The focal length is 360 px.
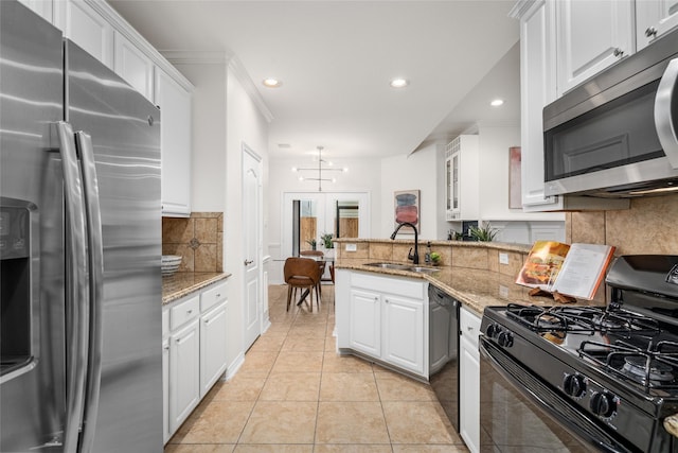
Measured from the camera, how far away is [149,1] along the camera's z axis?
218 centimetres

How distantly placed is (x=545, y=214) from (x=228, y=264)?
3759 mm

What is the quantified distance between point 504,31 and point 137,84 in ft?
8.07

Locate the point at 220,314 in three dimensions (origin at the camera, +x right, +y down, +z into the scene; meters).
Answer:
(-0.88, 0.66, 2.65)

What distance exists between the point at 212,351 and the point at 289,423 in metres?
0.73

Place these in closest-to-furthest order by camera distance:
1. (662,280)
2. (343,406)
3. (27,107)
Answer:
(27,107) < (662,280) < (343,406)

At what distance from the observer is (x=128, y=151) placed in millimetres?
954

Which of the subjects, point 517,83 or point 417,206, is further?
point 417,206

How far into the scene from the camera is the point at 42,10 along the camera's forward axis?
59.8 inches

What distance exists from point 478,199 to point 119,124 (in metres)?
4.75

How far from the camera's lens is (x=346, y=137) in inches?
221

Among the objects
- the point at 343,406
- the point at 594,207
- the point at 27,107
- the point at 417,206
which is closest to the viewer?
the point at 27,107

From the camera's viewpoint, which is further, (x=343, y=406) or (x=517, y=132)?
(x=517, y=132)

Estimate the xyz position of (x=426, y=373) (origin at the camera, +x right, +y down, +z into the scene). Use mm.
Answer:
(651, 1096, 2646)

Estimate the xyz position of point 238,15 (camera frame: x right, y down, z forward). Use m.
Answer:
(-0.65, -1.37, 2.31)

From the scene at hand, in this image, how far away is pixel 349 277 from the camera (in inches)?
130

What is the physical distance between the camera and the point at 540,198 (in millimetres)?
1760

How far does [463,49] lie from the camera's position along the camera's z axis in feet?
9.05

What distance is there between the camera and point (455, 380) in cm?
206

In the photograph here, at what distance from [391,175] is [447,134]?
57.0 inches

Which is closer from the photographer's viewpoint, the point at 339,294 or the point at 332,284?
the point at 339,294

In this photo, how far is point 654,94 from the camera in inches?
41.3

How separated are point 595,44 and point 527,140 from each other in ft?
1.83
